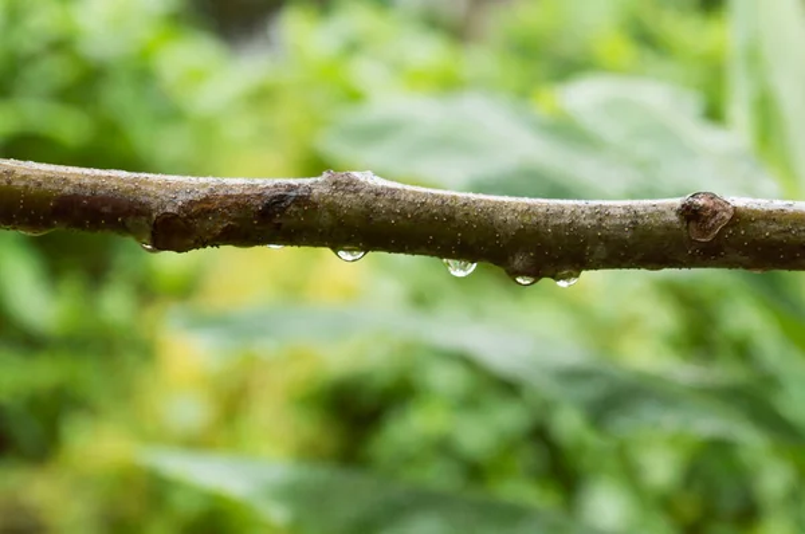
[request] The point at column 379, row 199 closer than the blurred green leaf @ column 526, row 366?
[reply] Yes
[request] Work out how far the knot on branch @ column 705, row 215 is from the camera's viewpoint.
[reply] It's roughly 18.2 cm from the lens.
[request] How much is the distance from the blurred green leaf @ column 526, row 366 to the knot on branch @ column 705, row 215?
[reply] Roughly 16.5 cm.
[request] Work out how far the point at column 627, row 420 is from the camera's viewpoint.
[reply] Roughly 32.7 cm.
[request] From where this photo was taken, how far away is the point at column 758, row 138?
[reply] About 39.6 cm from the camera.
